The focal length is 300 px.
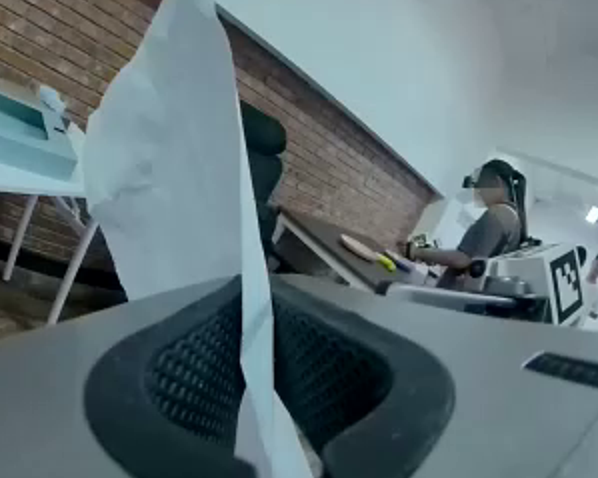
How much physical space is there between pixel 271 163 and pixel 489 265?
1212mm

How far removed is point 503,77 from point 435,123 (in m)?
1.52

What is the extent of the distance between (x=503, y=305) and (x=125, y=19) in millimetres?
1286

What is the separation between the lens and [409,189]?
268.6cm

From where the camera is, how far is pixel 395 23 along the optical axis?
1419 mm

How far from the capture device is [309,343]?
0.10 m

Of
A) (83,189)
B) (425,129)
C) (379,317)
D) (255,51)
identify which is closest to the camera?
(379,317)

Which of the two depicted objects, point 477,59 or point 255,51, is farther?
point 477,59

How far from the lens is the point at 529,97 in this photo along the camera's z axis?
8.507ft

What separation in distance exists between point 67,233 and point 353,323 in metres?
1.46

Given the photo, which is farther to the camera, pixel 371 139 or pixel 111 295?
pixel 371 139

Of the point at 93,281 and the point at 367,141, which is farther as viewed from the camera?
the point at 367,141

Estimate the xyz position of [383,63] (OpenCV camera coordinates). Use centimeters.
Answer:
(52.0, -96.8, 151.8)

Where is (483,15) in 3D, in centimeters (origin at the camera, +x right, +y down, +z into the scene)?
(168.9, -174.2, 194.8)

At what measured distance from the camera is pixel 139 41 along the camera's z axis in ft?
2.84

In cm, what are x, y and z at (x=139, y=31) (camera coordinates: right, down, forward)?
(-60.5, -75.6, 84.3)

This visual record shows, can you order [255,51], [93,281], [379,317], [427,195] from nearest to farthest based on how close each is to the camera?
[379,317] < [255,51] < [93,281] < [427,195]

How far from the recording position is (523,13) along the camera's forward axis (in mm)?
1867

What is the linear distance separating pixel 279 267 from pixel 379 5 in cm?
146.9

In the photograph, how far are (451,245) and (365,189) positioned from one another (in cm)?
155.2

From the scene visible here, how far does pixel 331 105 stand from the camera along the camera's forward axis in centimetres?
162.2

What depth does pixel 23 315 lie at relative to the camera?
3.057ft

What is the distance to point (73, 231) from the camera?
1137mm
